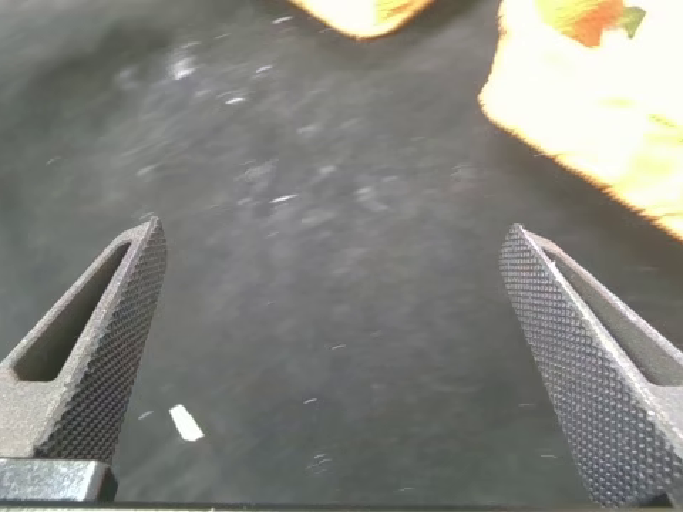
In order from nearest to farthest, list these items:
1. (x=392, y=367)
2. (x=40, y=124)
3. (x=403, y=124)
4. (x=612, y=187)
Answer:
(x=392, y=367) < (x=612, y=187) < (x=403, y=124) < (x=40, y=124)

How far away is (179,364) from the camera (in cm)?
25.9

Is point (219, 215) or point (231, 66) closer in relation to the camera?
point (219, 215)

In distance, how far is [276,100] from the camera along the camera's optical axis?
0.343m

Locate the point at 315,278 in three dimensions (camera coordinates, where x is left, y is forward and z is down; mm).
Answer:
(16, 276, 13)

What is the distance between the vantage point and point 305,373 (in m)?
0.252

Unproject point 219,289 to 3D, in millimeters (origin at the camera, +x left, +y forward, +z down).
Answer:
(75, 278, 21)

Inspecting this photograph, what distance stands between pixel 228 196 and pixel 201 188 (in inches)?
0.87

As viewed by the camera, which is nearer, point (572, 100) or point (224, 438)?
point (224, 438)

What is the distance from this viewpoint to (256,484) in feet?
0.748

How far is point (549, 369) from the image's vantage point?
0.371ft

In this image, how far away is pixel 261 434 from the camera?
23.9 centimetres

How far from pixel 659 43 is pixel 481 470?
0.870ft

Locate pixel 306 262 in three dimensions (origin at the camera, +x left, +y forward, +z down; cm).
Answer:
(2.2, 28.2, 0.4)

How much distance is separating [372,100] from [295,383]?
0.205 metres

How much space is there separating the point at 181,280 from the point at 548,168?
0.781ft

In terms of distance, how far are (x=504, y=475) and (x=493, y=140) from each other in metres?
0.200

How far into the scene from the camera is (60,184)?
32.6 cm

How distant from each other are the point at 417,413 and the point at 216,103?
26.2cm

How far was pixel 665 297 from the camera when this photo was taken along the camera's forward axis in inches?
10.02

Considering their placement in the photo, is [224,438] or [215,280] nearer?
[224,438]

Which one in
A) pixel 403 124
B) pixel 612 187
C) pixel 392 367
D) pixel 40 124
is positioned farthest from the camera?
pixel 40 124

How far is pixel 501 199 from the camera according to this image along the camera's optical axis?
290 mm
